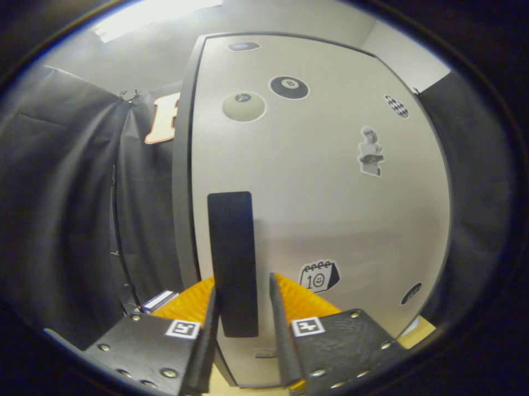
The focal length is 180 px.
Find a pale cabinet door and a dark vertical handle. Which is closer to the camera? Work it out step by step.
Pale cabinet door: at (332, 209), depth ≈ 13.6 cm
Dark vertical handle: at (233, 258), depth ≈ 10.5 cm
Comparison: 10.5 < 13.6
Answer: dark vertical handle
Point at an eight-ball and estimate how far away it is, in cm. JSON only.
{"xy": [289, 87], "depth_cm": 13.9}
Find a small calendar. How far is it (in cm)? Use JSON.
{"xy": [319, 275], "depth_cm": 13.4}
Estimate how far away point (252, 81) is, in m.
0.139
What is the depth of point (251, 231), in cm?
10.5
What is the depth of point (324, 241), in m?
0.135
